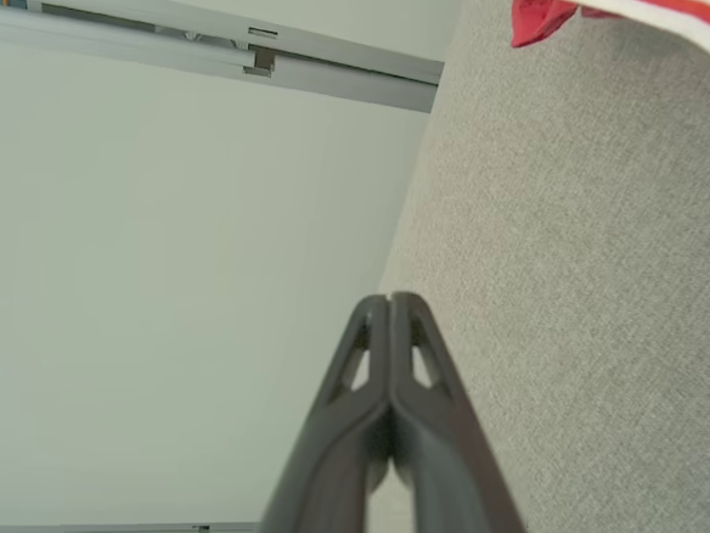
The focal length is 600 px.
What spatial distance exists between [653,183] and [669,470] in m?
0.098

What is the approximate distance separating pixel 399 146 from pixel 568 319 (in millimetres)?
645

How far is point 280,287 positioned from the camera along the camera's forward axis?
38.33 inches

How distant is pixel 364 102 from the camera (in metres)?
0.819

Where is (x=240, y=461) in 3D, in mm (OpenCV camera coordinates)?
(-226, 388, 1194)

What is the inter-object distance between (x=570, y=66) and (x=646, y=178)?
3.11 inches

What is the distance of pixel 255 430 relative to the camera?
1152 mm

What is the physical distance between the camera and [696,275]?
0.189 meters

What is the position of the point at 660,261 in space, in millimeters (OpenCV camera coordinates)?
(106, -2, 204)

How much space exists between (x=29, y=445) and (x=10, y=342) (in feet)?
0.791

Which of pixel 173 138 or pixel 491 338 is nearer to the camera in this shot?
pixel 491 338

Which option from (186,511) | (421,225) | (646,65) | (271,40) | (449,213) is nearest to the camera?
(646,65)

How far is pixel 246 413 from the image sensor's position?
112.1 cm

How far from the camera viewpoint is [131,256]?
2.955 ft

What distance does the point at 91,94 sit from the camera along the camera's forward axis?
0.764 metres

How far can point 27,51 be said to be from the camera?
722 mm

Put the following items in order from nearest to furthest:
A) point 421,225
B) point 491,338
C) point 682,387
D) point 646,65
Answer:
point 682,387 → point 646,65 → point 491,338 → point 421,225

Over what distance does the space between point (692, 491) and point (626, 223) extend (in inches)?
3.71

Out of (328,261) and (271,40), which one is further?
(328,261)

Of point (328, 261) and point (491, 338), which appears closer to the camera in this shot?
point (491, 338)

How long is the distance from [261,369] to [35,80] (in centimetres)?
57.2

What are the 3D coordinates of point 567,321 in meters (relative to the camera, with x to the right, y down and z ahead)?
(0.088, 0.023, 0.248)

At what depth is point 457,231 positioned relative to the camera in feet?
1.192
